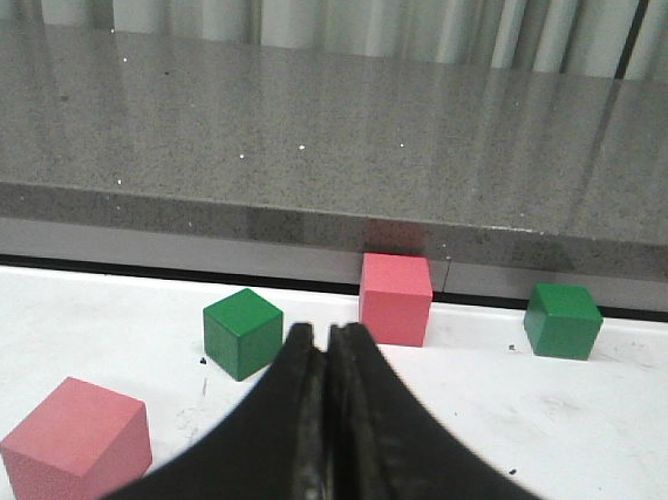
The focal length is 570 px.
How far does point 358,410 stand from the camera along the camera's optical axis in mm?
83

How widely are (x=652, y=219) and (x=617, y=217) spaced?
3.5cm

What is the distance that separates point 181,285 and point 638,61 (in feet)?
3.15

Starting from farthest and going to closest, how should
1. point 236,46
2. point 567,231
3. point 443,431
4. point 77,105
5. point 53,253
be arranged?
1. point 236,46
2. point 77,105
3. point 53,253
4. point 567,231
5. point 443,431

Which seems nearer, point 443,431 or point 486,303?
point 443,431

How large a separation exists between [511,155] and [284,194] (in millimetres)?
302

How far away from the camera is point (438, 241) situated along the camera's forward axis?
1.786 feet

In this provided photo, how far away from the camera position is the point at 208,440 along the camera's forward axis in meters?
0.07

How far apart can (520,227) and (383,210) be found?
0.13 metres

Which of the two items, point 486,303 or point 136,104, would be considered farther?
point 136,104

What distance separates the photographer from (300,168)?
0.61 metres

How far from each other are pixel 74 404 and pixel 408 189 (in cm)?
36.3

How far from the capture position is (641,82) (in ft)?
3.44

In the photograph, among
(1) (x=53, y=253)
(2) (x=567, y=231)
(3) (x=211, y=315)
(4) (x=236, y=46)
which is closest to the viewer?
(3) (x=211, y=315)

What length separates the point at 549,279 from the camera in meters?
0.56

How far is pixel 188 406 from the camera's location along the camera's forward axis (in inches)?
17.58

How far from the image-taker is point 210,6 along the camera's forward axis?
3.366 ft

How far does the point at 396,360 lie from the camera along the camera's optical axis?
509 mm

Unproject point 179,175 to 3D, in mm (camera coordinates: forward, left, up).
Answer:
(574, 154, 75)

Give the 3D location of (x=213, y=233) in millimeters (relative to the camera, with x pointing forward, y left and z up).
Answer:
(555, 116, 16)

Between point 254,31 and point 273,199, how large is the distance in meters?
0.66

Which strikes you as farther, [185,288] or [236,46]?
[236,46]

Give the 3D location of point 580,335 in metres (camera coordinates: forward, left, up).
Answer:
(0.513, -0.218, -0.075)
